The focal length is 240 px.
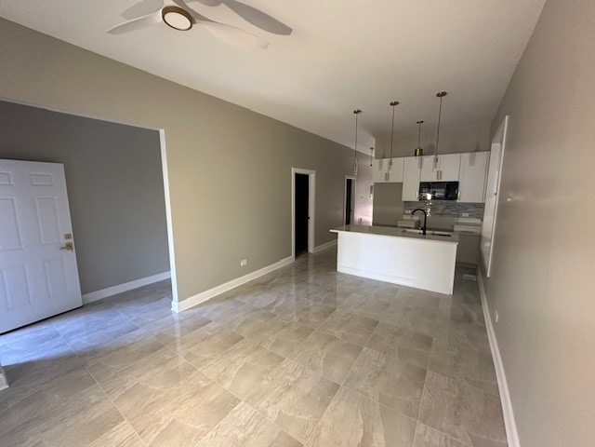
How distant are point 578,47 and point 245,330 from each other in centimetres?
324

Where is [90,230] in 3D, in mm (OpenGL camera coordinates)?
(-3005, -101, -3477)

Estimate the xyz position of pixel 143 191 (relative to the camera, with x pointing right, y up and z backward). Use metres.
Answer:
(-2.60, 0.54, -4.04)

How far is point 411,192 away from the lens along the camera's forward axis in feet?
17.0

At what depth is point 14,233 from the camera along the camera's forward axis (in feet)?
9.01

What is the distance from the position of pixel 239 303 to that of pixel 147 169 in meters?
2.76

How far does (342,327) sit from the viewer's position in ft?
9.12

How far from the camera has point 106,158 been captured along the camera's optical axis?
3551mm

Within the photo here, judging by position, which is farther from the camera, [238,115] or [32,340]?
[238,115]

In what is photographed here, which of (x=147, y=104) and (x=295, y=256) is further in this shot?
(x=295, y=256)

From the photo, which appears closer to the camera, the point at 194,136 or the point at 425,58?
the point at 425,58

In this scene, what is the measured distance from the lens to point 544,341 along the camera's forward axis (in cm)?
121

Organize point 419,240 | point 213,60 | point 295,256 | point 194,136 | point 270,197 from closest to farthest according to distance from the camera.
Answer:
point 213,60, point 194,136, point 419,240, point 270,197, point 295,256

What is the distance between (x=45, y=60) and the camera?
2002mm

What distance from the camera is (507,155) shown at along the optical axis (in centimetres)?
255

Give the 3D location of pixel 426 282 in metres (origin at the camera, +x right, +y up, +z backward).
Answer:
(2.04, -0.93, -3.79)

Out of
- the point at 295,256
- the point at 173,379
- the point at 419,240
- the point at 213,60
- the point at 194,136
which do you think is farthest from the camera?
the point at 295,256

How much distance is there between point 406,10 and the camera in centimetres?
172

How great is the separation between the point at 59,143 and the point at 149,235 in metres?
1.72

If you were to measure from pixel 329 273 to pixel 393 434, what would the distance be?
10.0 feet

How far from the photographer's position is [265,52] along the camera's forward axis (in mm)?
2281

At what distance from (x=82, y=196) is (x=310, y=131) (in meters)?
4.21

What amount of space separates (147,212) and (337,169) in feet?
15.2
